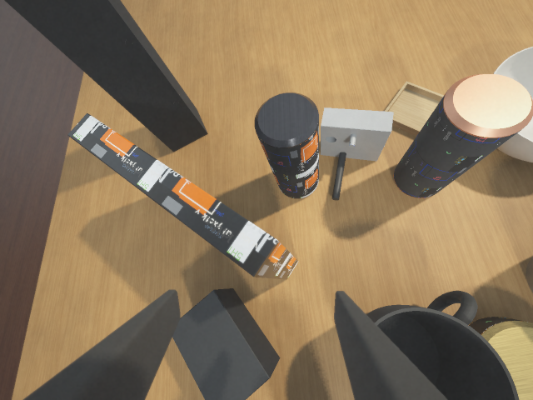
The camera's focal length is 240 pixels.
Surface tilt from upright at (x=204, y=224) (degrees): 90°
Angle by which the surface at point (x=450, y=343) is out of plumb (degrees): 8°
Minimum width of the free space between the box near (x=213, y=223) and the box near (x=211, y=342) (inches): 1.8 inches
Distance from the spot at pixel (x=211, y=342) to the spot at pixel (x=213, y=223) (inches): 5.3 inches
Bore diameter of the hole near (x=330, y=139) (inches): 0.5 inches
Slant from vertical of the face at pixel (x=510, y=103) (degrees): 90°
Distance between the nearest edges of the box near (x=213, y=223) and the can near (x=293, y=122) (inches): 2.4 inches
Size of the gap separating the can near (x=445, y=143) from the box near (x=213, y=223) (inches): 5.7 inches
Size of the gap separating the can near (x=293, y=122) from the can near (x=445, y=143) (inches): 3.5 inches
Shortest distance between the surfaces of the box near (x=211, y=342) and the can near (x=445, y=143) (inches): 8.9 inches
